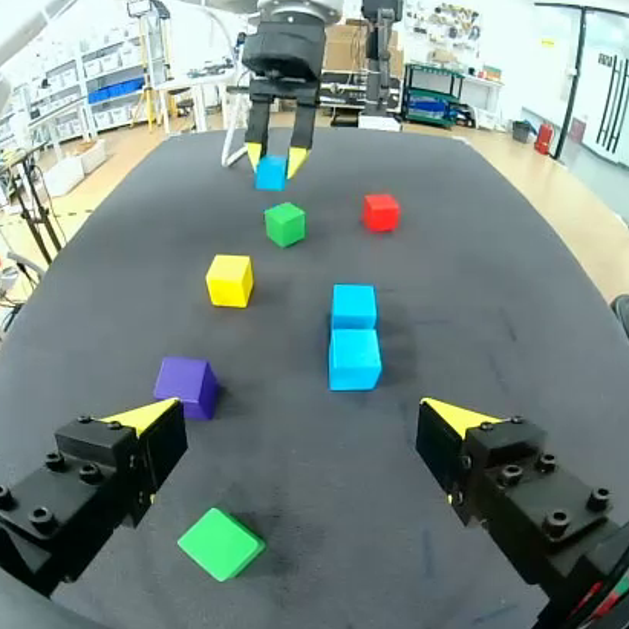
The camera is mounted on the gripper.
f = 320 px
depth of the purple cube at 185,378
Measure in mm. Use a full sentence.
In this image, the depth of the purple cube at 185,378 is roughly 180 mm.

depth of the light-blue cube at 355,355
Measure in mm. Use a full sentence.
In this image, the depth of the light-blue cube at 355,355 is roughly 197 mm.

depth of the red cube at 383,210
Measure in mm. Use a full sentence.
In this image, the depth of the red cube at 383,210 is roughly 330 mm.

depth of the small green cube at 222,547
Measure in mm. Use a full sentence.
In this image, the depth of the small green cube at 222,547 is roughly 112 mm.

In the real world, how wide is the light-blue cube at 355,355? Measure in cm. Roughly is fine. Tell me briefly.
The width of the light-blue cube at 355,355 is 3 cm.

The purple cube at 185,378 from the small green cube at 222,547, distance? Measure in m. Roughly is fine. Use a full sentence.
A straight line from the purple cube at 185,378 to the small green cube at 222,547 would be 0.10 m long.

